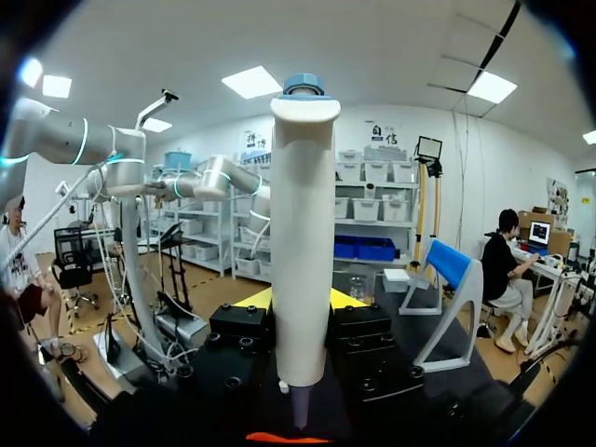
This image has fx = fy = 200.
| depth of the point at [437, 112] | 2.086 metres. |
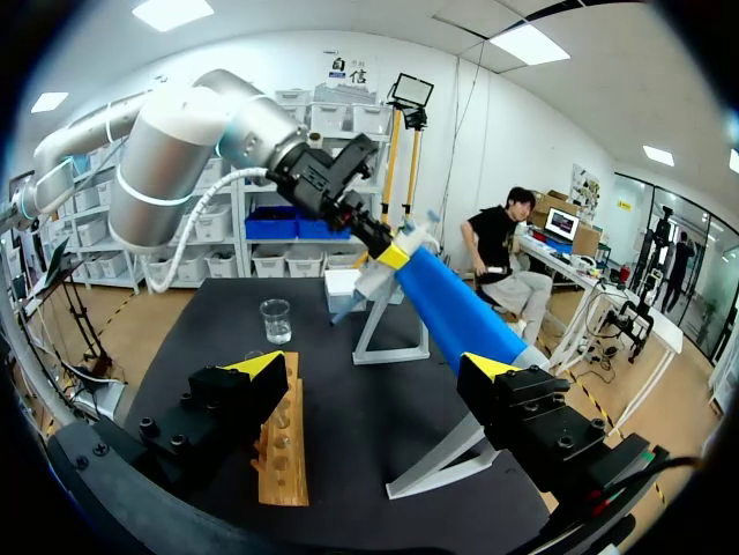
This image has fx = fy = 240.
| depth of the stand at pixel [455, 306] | 0.236 metres. |
